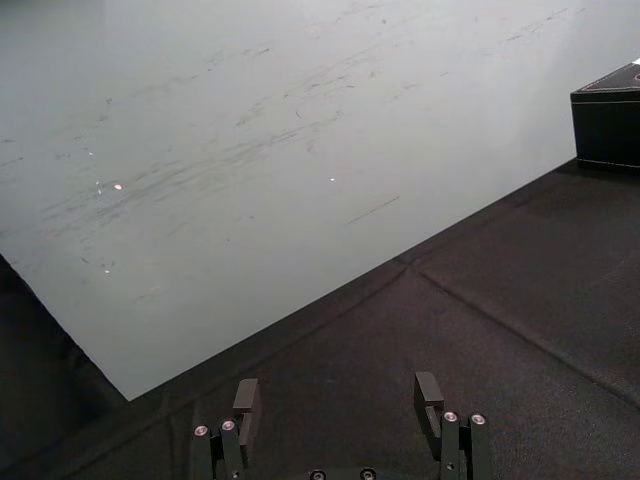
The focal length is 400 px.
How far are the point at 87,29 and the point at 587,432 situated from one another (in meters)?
0.74

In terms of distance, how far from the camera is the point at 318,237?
68.9 centimetres

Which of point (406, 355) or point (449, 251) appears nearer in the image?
point (406, 355)

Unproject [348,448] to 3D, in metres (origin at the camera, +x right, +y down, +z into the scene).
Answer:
(0.021, 0.179, 0.338)

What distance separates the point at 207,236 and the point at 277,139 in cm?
19.3

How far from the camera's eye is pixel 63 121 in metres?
0.59

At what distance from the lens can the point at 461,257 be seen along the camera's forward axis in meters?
0.53

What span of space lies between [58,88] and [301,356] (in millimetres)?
528

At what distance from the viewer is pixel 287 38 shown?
1.956ft

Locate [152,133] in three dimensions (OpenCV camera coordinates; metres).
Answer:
(-0.260, -0.163, 0.602)

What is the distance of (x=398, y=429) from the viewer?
334 mm

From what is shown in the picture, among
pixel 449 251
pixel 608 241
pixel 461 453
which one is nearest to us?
pixel 461 453

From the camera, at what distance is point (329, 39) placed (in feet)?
1.99

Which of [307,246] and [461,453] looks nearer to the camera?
[461,453]

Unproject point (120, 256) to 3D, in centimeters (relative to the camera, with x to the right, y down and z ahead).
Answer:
(-32.7, 2.6, 63.6)

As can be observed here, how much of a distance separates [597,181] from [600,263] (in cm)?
20.5

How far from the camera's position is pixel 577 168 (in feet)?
1.96

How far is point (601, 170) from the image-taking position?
21.69 inches

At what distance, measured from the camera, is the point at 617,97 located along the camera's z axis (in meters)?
0.47

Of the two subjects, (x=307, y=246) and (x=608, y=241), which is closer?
(x=608, y=241)

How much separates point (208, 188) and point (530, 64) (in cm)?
61.2

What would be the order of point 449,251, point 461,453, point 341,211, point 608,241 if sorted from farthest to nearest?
point 341,211 > point 449,251 > point 608,241 > point 461,453

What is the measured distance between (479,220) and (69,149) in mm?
631
